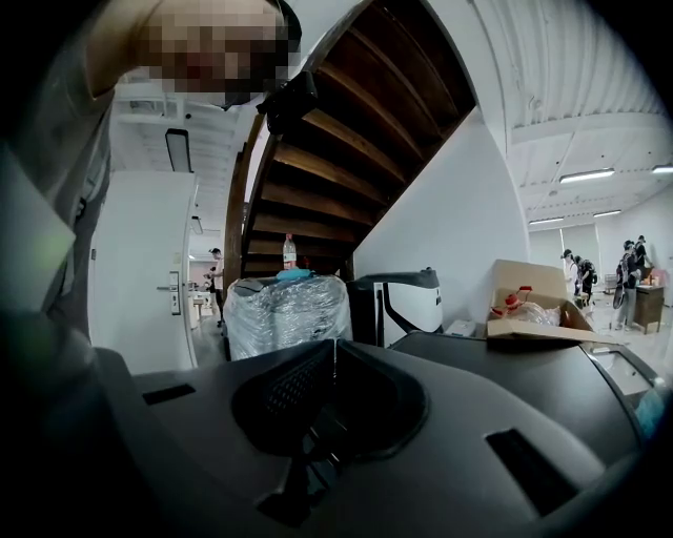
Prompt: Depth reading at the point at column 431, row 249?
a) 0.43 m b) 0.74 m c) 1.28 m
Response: c) 1.28 m

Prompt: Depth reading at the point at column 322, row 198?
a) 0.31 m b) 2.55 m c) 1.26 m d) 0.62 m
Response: c) 1.26 m

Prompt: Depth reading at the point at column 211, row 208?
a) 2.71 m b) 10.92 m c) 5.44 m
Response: a) 2.71 m

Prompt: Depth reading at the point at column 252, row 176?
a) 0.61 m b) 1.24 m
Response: b) 1.24 m

